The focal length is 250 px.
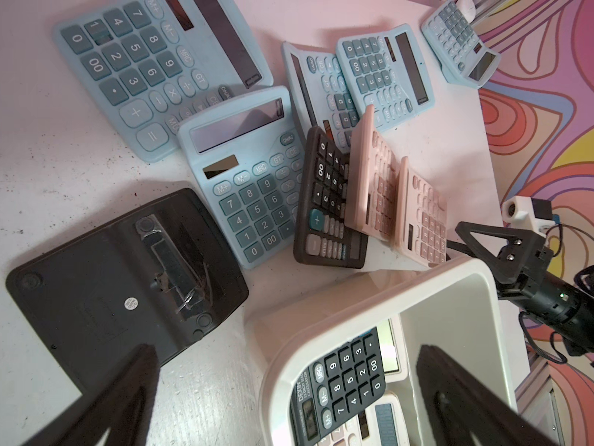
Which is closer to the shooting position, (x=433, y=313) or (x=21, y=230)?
(x=21, y=230)

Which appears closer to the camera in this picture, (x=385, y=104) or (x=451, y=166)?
(x=385, y=104)

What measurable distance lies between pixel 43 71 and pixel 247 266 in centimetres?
22.5

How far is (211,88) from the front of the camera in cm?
23.6

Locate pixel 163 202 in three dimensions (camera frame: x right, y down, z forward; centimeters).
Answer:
(-11.2, -1.6, 21.1)

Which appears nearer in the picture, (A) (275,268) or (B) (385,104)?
(A) (275,268)

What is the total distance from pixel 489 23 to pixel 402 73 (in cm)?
36.2

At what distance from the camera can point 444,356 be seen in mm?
87

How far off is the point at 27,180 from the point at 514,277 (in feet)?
1.563

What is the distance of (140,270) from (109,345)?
0.191 feet

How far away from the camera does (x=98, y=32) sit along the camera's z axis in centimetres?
20.6

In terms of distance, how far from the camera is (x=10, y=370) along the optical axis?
0.605 ft

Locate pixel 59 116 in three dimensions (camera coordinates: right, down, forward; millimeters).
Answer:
(-193, -81, 204)

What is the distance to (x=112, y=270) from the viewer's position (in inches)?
7.70

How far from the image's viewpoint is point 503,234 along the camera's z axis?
31.2 centimetres

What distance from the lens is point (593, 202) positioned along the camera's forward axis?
0.441 metres

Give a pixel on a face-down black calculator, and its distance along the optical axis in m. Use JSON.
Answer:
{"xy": [123, 278], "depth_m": 0.198}

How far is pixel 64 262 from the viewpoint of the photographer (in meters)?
0.188
